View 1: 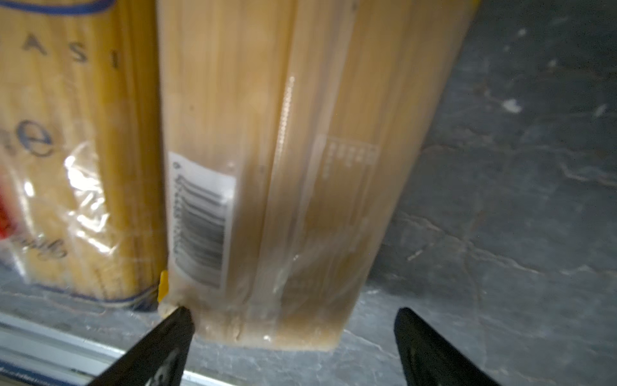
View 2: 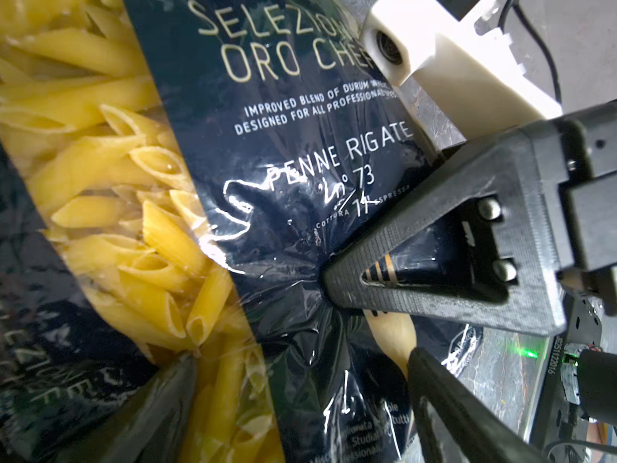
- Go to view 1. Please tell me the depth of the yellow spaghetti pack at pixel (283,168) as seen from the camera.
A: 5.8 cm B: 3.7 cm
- A
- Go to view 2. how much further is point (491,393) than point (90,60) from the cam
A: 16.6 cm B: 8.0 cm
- A
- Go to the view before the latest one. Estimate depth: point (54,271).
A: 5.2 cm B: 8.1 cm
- B
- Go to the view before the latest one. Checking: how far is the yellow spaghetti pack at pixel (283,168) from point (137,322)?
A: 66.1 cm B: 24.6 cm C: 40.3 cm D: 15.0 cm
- D
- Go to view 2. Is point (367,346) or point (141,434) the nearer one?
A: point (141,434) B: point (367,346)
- A
